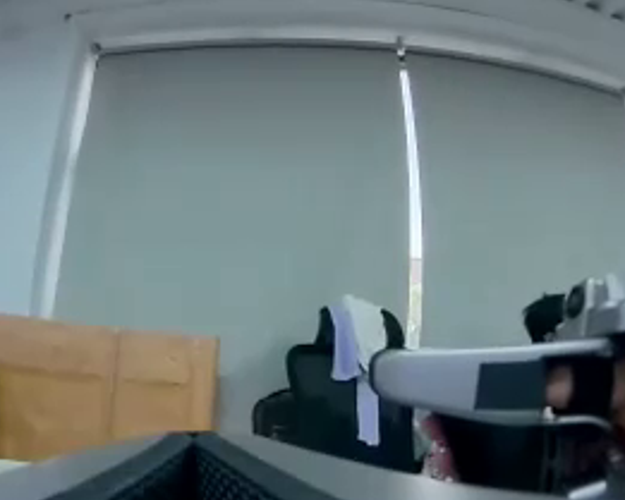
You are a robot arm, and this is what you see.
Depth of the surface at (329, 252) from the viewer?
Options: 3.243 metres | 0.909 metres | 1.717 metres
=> 1.717 metres
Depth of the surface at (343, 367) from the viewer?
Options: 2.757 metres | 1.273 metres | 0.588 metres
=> 1.273 metres
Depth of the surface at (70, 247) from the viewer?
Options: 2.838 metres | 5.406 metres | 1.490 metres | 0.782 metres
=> 1.490 metres
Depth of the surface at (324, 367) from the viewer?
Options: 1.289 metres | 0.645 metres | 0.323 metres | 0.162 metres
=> 1.289 metres
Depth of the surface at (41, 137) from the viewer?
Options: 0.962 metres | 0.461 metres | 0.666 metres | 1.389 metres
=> 1.389 metres
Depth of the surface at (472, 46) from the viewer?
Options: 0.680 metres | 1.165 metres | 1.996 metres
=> 1.996 metres
